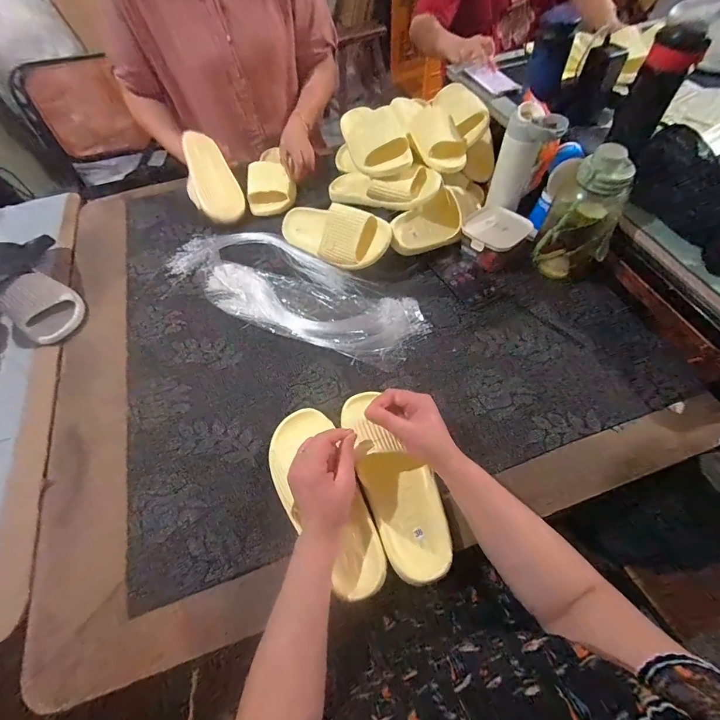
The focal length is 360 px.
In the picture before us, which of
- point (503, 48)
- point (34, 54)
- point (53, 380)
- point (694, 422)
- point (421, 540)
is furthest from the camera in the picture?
point (34, 54)

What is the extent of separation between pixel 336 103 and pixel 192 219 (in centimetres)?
184.7

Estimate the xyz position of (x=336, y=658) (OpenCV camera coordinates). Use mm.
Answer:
(-27, 343, 418)

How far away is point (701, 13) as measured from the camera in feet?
2.93

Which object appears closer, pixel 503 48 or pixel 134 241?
pixel 134 241

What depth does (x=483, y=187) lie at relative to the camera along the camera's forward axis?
82.5cm

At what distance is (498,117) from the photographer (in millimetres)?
845

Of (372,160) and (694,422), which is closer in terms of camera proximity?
(694,422)

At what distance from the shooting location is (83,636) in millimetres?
443

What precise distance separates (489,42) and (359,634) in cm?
114.9

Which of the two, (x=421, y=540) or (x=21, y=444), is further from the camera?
(x=21, y=444)

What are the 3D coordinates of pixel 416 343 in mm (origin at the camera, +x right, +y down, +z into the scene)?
(96, -27, 615)

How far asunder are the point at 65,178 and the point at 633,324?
2676mm

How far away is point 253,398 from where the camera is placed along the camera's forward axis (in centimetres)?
57.7

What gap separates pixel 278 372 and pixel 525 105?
23.82 inches

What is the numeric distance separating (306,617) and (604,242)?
2.421 feet

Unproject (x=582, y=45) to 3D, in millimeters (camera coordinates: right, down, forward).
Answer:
(421, -595, 688)

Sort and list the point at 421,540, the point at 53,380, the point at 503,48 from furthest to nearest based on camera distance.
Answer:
1. the point at 503,48
2. the point at 53,380
3. the point at 421,540

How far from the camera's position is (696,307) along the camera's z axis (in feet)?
1.78

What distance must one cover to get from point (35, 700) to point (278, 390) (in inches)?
16.99

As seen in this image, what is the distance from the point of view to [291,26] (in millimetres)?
841

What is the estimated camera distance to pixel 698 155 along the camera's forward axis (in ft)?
1.92

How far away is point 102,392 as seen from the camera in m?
0.61
